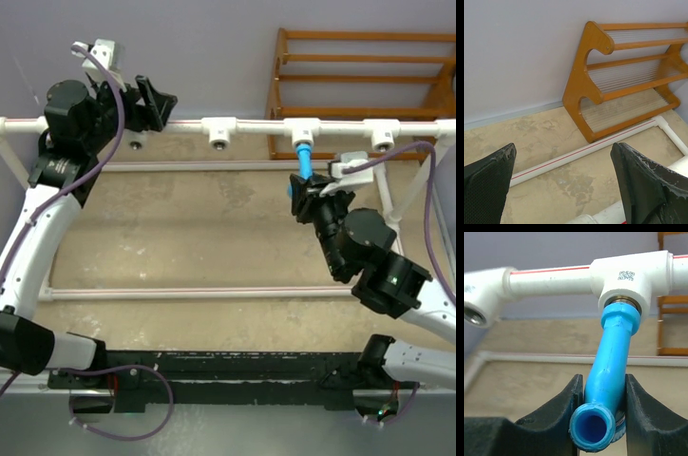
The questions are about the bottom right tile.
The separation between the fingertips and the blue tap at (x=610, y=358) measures 2.8 cm.
